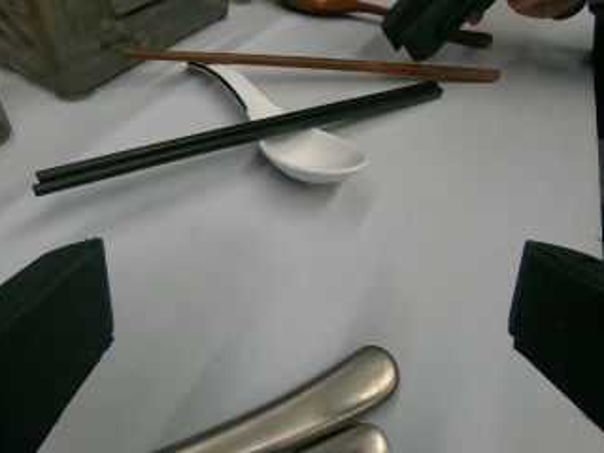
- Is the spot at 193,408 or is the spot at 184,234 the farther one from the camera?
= spot at 184,234
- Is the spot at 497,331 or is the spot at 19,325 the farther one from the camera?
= spot at 497,331
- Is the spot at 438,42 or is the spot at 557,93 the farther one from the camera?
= spot at 557,93
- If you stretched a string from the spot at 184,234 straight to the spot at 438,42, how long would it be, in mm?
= 198
